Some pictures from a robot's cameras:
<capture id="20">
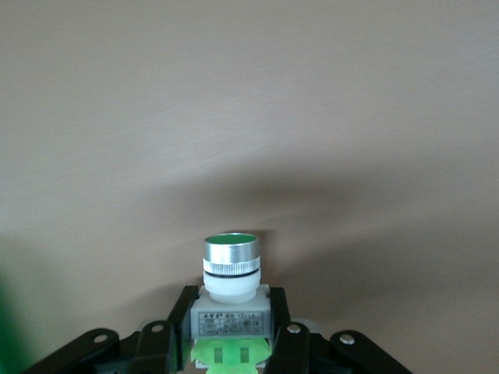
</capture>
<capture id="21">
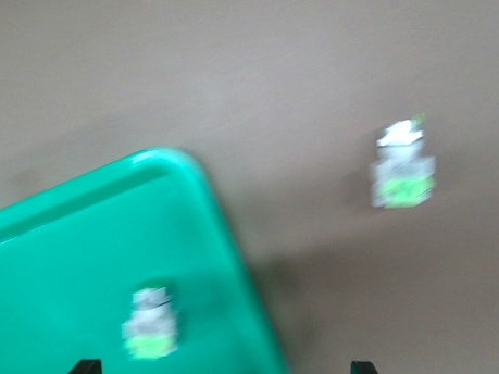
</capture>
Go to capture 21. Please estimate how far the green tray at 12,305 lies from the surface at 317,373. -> About 290 millimeters, straight-line.
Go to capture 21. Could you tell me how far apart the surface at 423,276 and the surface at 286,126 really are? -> About 177 millimeters, straight-line.
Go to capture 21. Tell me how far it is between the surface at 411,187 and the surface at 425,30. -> approx 126 millimeters
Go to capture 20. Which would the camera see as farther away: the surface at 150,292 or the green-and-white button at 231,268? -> That's the surface at 150,292.
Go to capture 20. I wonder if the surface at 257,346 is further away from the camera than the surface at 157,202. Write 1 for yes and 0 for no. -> 0
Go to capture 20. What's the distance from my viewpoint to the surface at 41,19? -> 166 millimeters.
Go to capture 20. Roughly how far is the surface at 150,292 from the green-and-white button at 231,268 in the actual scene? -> Straight line: 73 millimeters.
